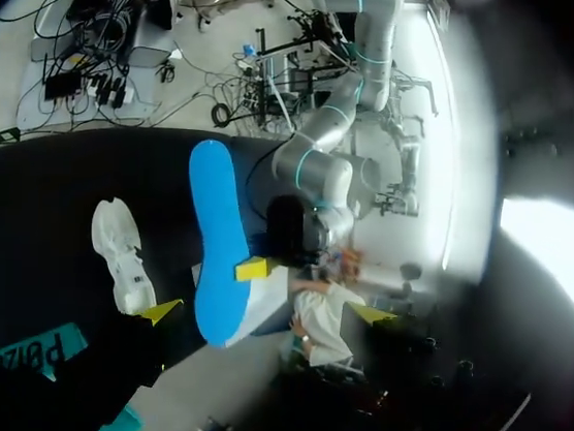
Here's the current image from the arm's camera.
which is deeper the spot at (x=367, y=125) or the spot at (x=264, y=353)
the spot at (x=367, y=125)

Tell me how far into the scene the spot at (x=365, y=136) sits, measured from the camera.
4.24 m

Which object, the spot at (x=169, y=89) or the spot at (x=256, y=65), has more distance to the camera?
the spot at (x=256, y=65)

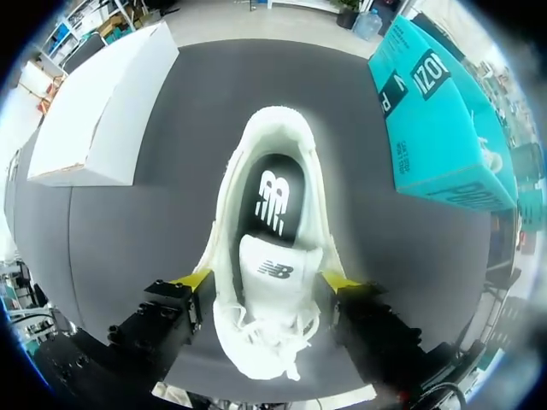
Tell me how far into the scene the spot at (x=328, y=207) sits, measured from the camera.
0.21 m

Which object, the spot at (x=151, y=267) or the spot at (x=409, y=168), has more distance to the camera?
the spot at (x=151, y=267)

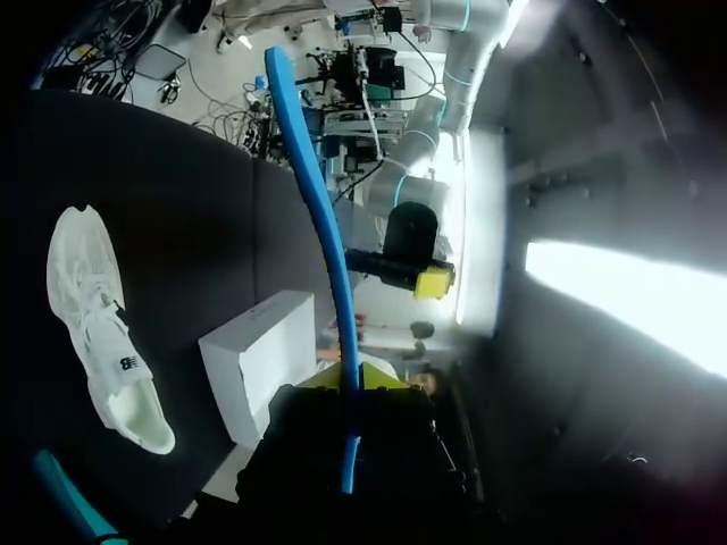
Tell me how far into the scene the spot at (x=211, y=416) sits, measured from the camera.
0.37 m

Which object, the spot at (x=503, y=374) or the spot at (x=208, y=368), has more distance to the camera?
the spot at (x=503, y=374)

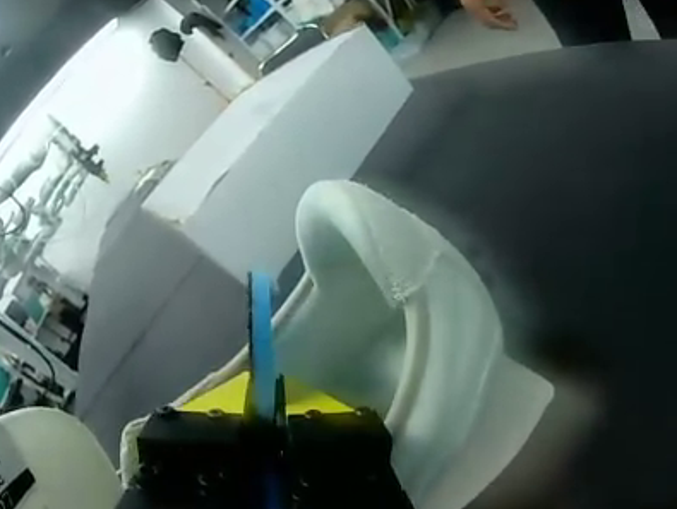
Tell me how far into the scene the spot at (x=149, y=60) sits, measured from the camera.
3.74 m

Which object, the spot at (x=357, y=79) or the spot at (x=300, y=348), has more distance to the camera?
the spot at (x=357, y=79)

